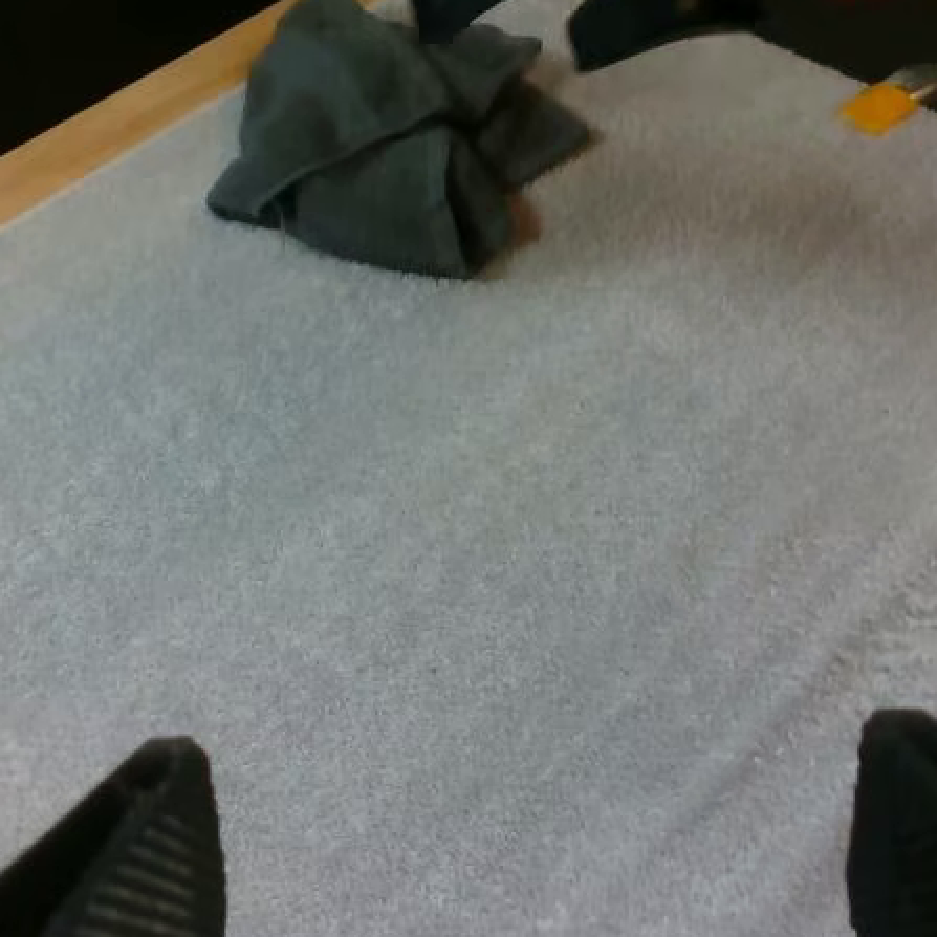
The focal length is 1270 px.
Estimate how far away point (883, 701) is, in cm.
44.7
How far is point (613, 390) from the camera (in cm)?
54.3
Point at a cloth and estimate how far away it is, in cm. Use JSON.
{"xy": [384, 145], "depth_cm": 61.9}
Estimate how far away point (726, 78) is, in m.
0.69
